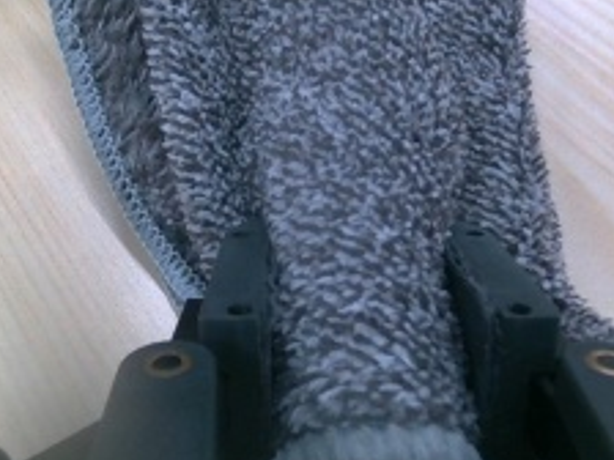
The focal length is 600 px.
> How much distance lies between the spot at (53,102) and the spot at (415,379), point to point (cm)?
11.5 cm
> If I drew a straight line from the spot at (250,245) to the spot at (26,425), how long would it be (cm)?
5.7 cm
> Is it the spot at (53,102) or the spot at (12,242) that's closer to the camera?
the spot at (12,242)
